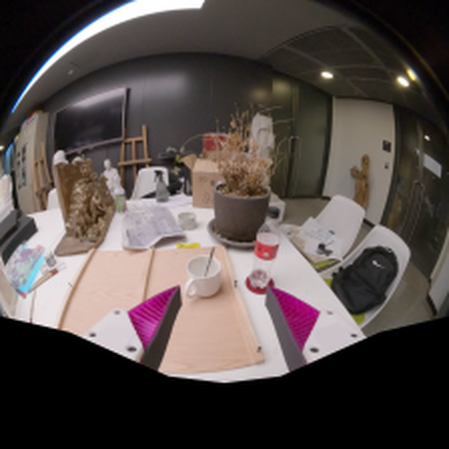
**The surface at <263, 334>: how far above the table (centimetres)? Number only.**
0.0

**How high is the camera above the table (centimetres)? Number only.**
40.0

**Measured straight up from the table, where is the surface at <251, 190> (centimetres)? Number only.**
20.6

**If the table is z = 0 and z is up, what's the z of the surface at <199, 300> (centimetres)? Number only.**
0.0

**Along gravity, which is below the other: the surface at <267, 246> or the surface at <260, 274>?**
surface at <260, 274>

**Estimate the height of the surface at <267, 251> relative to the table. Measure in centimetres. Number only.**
15.3

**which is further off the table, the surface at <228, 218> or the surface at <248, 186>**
surface at <248, 186>

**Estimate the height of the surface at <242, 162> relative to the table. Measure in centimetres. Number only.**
30.5

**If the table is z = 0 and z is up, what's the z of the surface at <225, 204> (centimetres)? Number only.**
16.3

